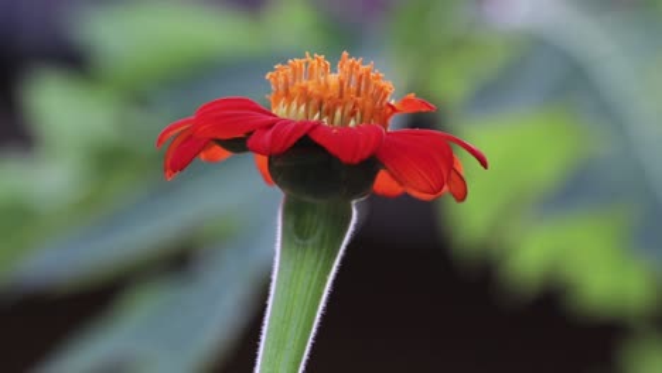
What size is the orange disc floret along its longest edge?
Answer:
approximately 2.6cm
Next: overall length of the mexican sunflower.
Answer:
approximately 6.5cm
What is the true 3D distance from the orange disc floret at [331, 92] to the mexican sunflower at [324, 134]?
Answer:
approximately 4.7cm
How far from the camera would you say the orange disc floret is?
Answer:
approximately 39.4cm
